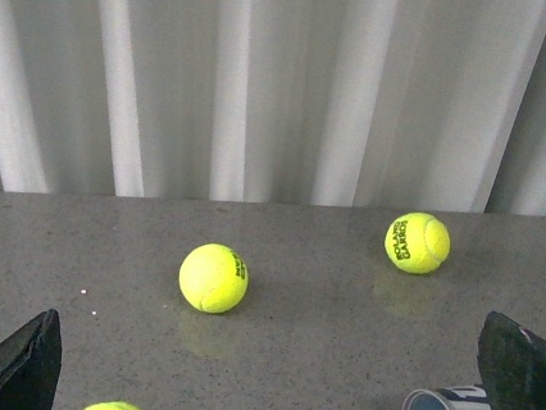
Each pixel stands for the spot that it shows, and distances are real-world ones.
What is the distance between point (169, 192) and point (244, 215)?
11.6cm

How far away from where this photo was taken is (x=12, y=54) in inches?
22.59

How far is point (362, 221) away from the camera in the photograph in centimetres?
71.2

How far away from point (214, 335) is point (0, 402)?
420 millimetres

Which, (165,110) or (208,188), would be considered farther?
(208,188)

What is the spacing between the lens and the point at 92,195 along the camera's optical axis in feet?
2.277

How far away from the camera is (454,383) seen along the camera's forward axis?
46.8cm

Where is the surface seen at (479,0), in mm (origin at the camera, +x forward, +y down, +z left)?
(626, -236, -238)

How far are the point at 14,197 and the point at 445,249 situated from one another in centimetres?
54.4

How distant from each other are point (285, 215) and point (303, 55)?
0.207m

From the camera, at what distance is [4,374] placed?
0.073 meters

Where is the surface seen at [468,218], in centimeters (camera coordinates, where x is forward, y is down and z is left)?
(75.0, 2.0, -27.3)

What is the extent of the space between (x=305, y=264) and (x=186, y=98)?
0.849 feet

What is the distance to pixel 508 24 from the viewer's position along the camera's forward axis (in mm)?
632

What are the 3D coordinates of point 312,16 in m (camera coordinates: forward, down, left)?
(0.613, -0.220, -0.044)

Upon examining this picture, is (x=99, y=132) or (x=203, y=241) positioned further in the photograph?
(x=99, y=132)

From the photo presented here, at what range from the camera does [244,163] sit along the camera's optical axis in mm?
682

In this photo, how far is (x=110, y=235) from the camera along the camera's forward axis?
607 millimetres

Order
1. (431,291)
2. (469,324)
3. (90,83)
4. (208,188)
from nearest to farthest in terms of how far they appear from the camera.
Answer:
(469,324) → (431,291) → (90,83) → (208,188)

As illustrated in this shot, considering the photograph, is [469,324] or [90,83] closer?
[469,324]

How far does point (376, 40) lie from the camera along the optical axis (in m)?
0.616

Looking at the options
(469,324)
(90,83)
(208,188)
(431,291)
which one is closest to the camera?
(469,324)

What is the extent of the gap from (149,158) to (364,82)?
0.944 feet
